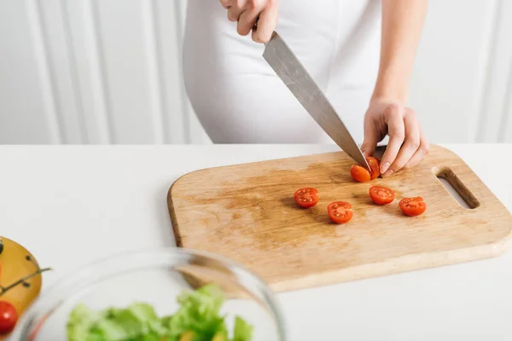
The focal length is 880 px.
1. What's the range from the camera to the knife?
101.7 centimetres.
